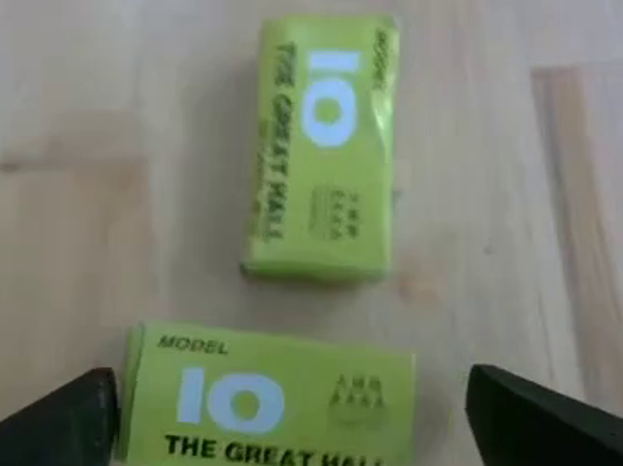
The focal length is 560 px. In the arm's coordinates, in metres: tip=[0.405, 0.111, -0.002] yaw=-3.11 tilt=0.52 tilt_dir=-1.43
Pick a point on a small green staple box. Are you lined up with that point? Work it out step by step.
Small green staple box: pixel (262, 409)
Going straight down, the gripper lands at: (309, 400)
Gap right in the picture ≈ -0.009 m
Gap up in the picture ≈ -0.002 m
Picture right, in the arm's axes = (cos(yaw), sin(yaw)) = (cos(-3.11), sin(-3.11)) = (-1.000, -0.032)
Picture up, in the arm's axes = (-sin(yaw), cos(yaw)) = (0.032, -1.000)
Move = gap right × picture right + gap up × picture up = -0.009 × (-1.000, -0.032) + (-0.002) × (0.032, -1.000) = (0.009, 0.002) m
Goal = tip + move = (0.405, 0.111) + (0.009, 0.002) = (0.414, 0.113) m
Length of the move = √(0.009² + 0.002²) = 0.009 m
Lined up (within 0.02 m)? 0.009 < 0.02, so yes
